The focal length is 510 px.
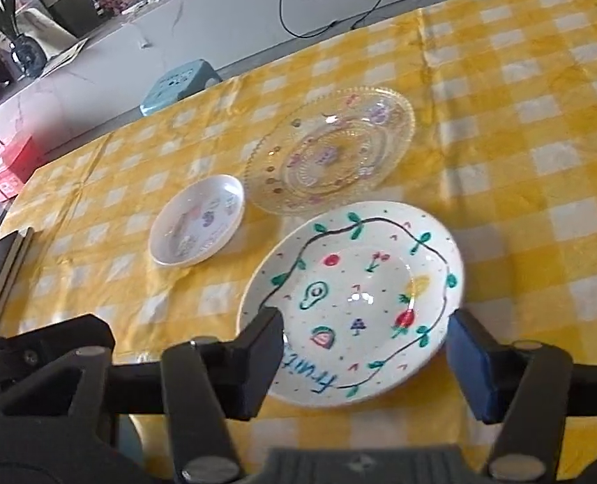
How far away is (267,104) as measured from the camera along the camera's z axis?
0.535 m

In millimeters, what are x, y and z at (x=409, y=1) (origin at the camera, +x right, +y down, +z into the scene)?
(323, -730, 1442)

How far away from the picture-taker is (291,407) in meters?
0.294

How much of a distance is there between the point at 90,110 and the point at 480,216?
1879 mm

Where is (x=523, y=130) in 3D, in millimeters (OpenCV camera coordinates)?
(160, -79, 344)

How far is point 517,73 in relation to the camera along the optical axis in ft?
1.267

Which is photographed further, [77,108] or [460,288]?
[77,108]

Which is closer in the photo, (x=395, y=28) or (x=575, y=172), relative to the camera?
(x=575, y=172)

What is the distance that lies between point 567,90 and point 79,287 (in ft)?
1.540

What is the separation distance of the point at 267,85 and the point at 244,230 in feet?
0.732

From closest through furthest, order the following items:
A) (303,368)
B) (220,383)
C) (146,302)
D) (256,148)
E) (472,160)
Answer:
(220,383) < (303,368) < (472,160) < (146,302) < (256,148)

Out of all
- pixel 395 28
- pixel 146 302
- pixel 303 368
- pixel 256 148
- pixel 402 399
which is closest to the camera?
pixel 402 399

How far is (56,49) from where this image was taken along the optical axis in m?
1.842

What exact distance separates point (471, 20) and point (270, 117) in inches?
8.87

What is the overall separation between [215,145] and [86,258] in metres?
0.179

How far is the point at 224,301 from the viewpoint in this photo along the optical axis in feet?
1.236

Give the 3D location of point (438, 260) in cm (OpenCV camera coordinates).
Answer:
(8.2, 1.1, 30.0)

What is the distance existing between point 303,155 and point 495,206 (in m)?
0.180

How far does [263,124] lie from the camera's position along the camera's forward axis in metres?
0.512

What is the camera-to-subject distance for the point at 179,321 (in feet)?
1.261

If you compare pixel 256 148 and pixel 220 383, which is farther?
pixel 256 148

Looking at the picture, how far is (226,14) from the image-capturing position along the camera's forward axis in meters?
1.552

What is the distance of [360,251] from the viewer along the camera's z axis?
338mm
